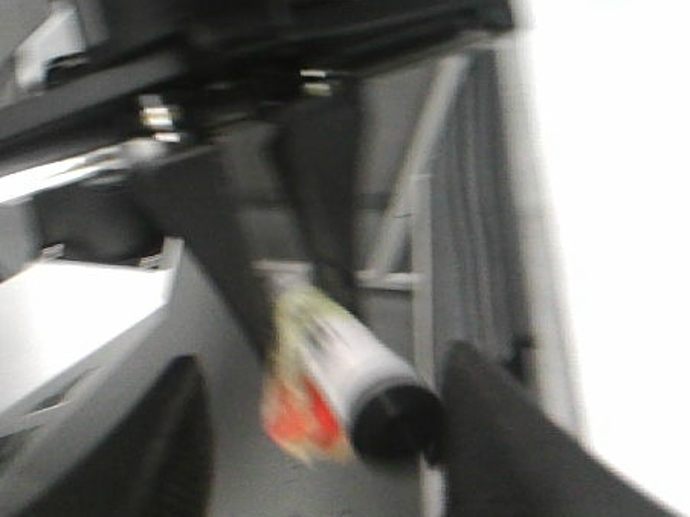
**Question:** I need to know which of the spot at 408,406 and the spot at 156,206 is farther from the camera.
**Answer:** The spot at 156,206

**Question:** How long would a straight line from the spot at 564,430 to the spot at 9,453 be, in inches?
**Answer:** 23.5 inches

**Question:** which of the spot at 567,436 and the spot at 9,453 does the camera see from farther away
**Answer:** The spot at 9,453

**Question:** Camera-to-spot at 564,430 range, in inches?
**Answer:** 3.5 inches

**Question:** What depth would a depth sensor at the camera report for the spot at 615,287, in inches?
**Answer:** 17.4 inches

**Question:** Guess how far the spot at 70,212 is from the lens. In inches, please.
**Answer:** 19.6 inches

**Question:** How far are the spot at 408,406 and the spot at 156,206 from each other, in inches?
**Answer:** 3.2 inches

